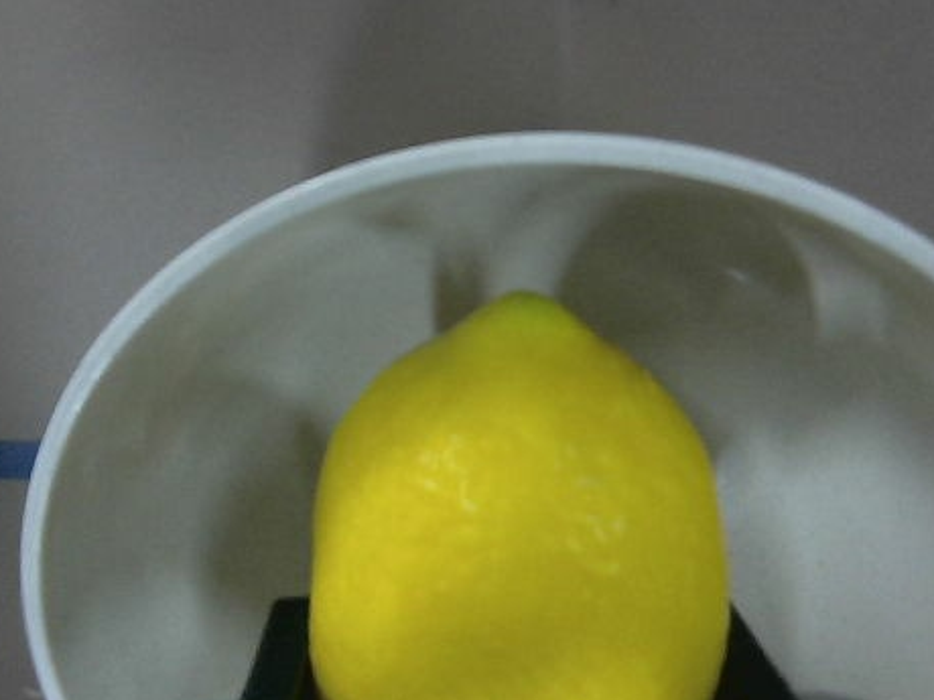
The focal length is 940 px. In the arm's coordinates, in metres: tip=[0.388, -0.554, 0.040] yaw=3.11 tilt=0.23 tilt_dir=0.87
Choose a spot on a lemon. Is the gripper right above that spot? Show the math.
Lemon: at (520, 607)
Where the gripper would land: (514, 508)
Gap right in the image ~ 0.006 m
Gap up in the image ~ 0.027 m, after correcting for the viewing angle (in raw pixels, the point is below the landing spot)
Image right, in the arm's axes = (cos(yaw), sin(yaw)) = (cos(3.11), sin(3.11)) = (-1.000, 0.032)
Image up, in the arm's axes = (-sin(yaw), cos(yaw)) = (-0.032, -1.000)
Move = gap right * image right + gap up * image up = 0.006 * (-1.000, 0.032) + 0.027 * (-0.032, -1.000) = (-0.007, -0.027) m
Goal = tip + move = (0.388, -0.554) + (-0.007, -0.027) = (0.381, -0.581) m
Length of the move = sqrt((-0.007)**2 + (-0.027)**2) = 0.028 m
Lined up (within 0.02 m)? 0.028 >= 0.02, so no
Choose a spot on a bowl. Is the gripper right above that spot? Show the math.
Bowl: at (878, 404)
Where the gripper would land: (514, 508)
Gap right in the image ~ 0.065 m
Gap up in the image ~ 0.036 m
Image right, in the arm's axes = (cos(yaw), sin(yaw)) = (cos(3.11), sin(3.11)) = (-1.000, 0.032)
Image up, in the arm's axes = (-sin(yaw), cos(yaw)) = (-0.032, -1.000)
Move = gap right * image right + gap up * image up = 0.065 * (-1.000, 0.032) + 0.036 * (-0.032, -1.000) = (-0.066, -0.034) m
Goal = tip + move = (0.388, -0.554) + (-0.066, -0.034) = (0.322, -0.588) m
Length of the move = sqrt((-0.066)**2 + (-0.034)**2) = 0.074 m
Lined up (within 0.02 m)? 0.074 >= 0.02, so no
